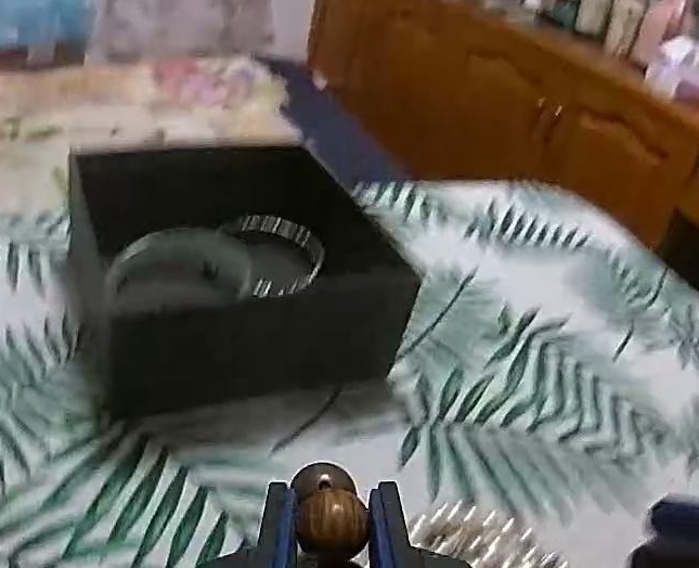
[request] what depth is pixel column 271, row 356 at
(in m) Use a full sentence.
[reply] Pixel column 271, row 356 appears at a camera distance of 0.26 m.
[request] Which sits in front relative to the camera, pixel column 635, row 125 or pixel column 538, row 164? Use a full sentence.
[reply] Pixel column 635, row 125 and pixel column 538, row 164 differ in depth, and the closer of them is pixel column 635, row 125.
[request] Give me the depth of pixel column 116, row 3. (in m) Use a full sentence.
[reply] Judging by eye, pixel column 116, row 3 is 1.89 m from the camera.
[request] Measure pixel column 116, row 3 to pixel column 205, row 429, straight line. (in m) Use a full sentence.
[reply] The Euclidean distance from pixel column 116, row 3 to pixel column 205, row 429 measures 2.01 m.
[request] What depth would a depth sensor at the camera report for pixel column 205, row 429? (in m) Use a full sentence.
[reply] Judging by eye, pixel column 205, row 429 is 0.25 m from the camera.
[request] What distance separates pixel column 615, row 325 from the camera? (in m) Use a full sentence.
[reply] The depth at pixel column 615, row 325 is 0.38 m.
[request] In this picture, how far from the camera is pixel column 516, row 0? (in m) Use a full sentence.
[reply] From where the picture was taken, pixel column 516, row 0 is about 1.75 m away.
